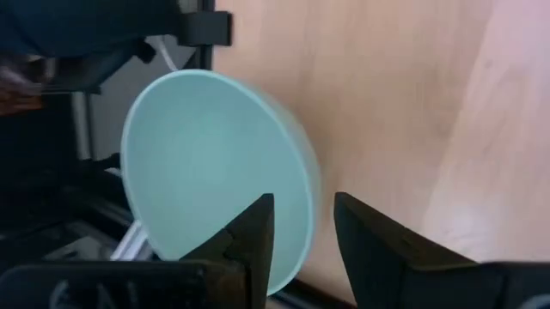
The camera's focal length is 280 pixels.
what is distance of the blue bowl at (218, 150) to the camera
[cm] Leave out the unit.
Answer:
23.4
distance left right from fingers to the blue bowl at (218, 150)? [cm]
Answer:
5.9 left
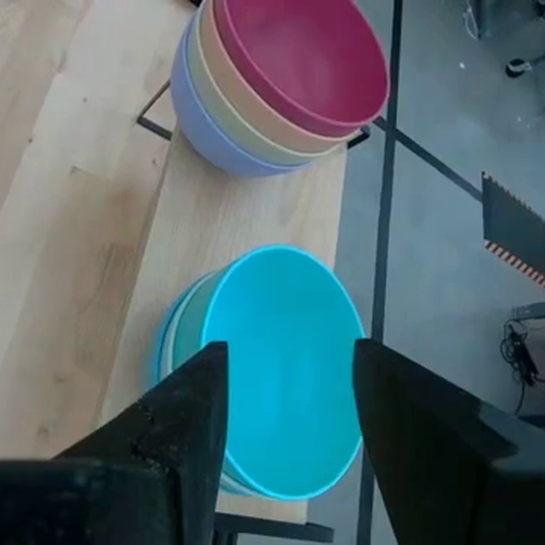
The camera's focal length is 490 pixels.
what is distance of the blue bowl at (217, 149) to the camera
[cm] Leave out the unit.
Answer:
38.3
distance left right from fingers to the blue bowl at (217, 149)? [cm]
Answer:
3.0 left
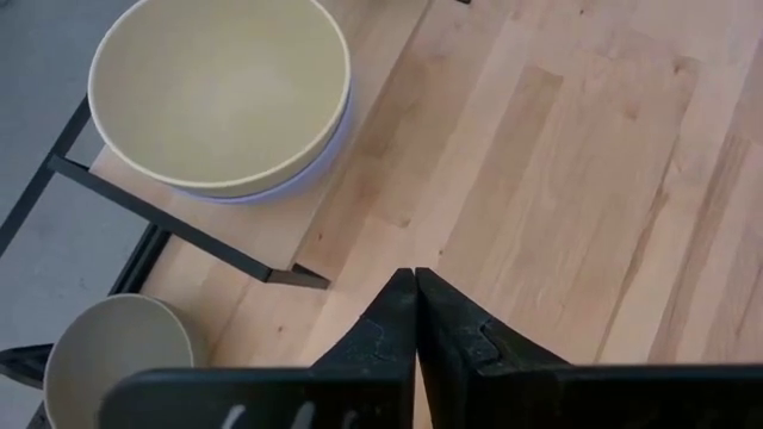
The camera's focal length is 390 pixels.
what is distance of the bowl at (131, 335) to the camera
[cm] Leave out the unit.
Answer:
41.0
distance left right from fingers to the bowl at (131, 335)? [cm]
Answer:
28.2 left
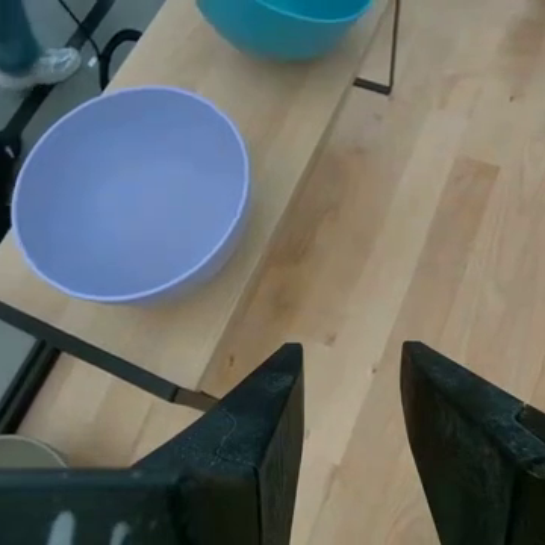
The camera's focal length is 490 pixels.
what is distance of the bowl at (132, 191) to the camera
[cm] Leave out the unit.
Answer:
35.0
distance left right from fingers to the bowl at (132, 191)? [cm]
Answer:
14.2 left
